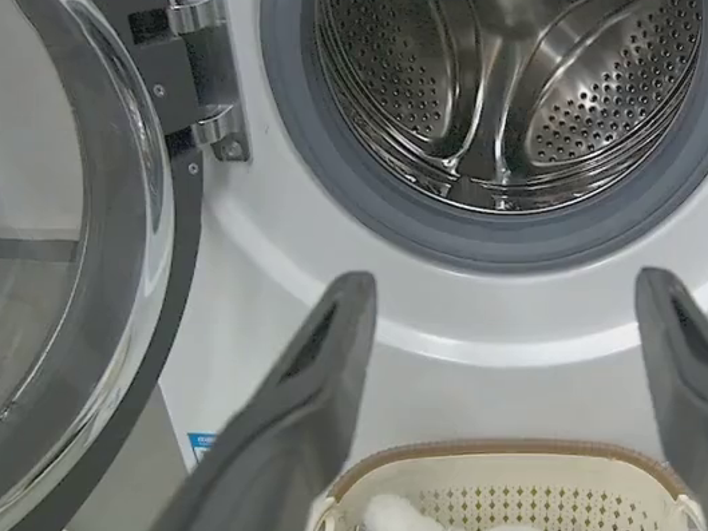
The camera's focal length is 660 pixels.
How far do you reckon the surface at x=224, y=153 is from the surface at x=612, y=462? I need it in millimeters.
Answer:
407 mm
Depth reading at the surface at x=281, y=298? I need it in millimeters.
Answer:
556 mm
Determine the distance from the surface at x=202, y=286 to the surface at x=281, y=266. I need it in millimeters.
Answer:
65 mm
